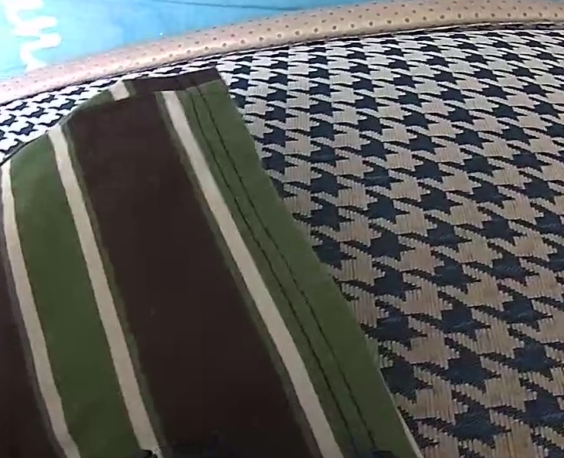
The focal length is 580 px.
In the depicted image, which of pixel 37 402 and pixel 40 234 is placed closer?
pixel 37 402

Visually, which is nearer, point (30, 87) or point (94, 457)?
point (94, 457)

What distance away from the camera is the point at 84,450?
16.1 cm

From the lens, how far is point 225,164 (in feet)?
0.739

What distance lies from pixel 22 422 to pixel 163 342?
0.057 m

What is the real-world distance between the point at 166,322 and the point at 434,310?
10.0 cm

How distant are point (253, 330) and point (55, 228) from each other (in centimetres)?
9.1

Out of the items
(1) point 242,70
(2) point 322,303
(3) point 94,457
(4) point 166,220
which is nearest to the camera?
(3) point 94,457

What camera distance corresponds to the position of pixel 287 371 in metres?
0.170

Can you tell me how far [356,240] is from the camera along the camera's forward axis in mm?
247

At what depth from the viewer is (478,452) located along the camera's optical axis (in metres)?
0.165

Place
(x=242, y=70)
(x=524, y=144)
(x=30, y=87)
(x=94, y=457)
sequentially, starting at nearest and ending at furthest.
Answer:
1. (x=94, y=457)
2. (x=524, y=144)
3. (x=242, y=70)
4. (x=30, y=87)

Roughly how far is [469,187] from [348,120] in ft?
0.274

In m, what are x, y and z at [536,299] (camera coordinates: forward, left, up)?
(0.207, -0.099, -0.024)

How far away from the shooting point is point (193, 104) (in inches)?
9.43

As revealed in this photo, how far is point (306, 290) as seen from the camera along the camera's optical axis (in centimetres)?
18.9

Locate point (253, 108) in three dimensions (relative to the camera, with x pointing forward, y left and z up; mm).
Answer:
(337, 16, 72)

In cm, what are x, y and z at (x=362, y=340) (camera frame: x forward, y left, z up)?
(17.8, -2.6, -3.5)

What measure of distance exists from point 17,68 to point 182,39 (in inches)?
5.95

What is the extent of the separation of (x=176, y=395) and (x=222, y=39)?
12.28 inches

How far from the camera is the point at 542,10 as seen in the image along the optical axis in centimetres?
39.5

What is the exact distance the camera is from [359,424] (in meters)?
0.160

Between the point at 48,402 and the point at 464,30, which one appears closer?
the point at 48,402
